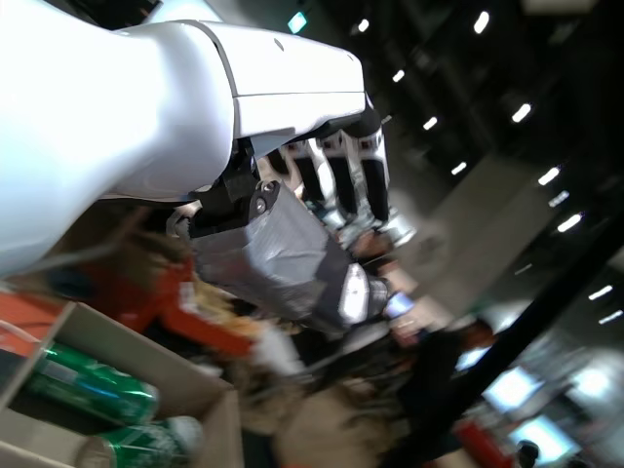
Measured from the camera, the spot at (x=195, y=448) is 44.7cm away.
